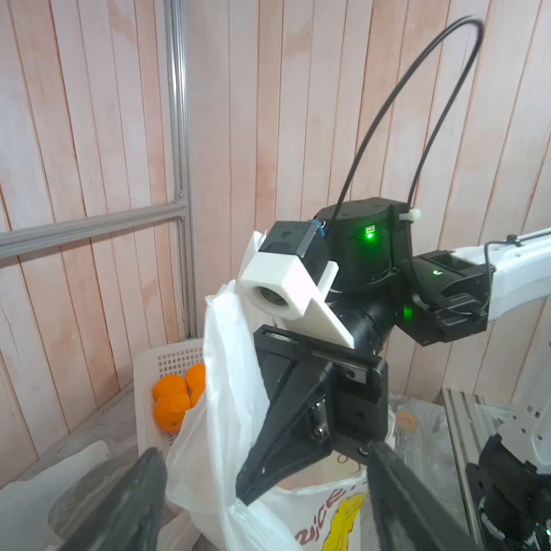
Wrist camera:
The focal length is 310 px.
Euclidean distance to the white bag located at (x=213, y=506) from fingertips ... 0.092 meters.
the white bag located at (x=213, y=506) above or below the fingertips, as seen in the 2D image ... Below.
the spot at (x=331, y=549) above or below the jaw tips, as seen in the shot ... Below.
